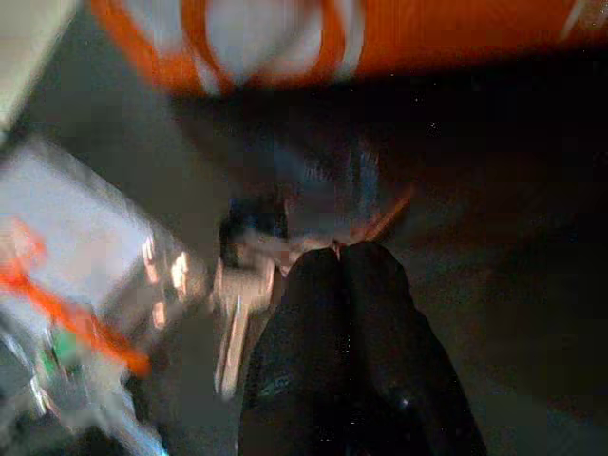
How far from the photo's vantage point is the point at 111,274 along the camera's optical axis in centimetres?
13.1

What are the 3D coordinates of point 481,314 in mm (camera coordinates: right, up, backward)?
(52, -27, -111)

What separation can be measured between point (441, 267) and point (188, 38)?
0.347 feet

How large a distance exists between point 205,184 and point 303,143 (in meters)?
0.039

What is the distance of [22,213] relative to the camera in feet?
0.474

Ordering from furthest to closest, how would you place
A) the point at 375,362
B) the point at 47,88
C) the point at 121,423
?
1. the point at 47,88
2. the point at 121,423
3. the point at 375,362

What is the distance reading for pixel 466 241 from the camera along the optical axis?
120 millimetres

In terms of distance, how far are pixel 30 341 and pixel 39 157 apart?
0.254 ft

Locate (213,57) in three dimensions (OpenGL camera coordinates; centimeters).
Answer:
(-2.9, 5.4, -12.4)

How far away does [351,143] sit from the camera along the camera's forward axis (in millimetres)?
138

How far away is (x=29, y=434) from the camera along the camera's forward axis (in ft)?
0.377

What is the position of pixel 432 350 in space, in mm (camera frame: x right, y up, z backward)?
(21, -21, -62)

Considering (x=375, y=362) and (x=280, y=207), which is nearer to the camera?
(x=375, y=362)

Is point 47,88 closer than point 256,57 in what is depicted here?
No

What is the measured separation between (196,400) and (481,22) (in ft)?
0.433

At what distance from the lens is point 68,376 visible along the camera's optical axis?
0.119 m

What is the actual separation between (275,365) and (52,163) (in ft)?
0.478

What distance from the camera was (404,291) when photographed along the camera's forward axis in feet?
0.245

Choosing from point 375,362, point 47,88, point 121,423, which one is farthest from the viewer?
point 47,88

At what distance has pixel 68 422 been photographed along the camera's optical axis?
115 millimetres

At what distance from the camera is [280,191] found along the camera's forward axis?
13.7 centimetres

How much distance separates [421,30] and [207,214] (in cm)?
8.9
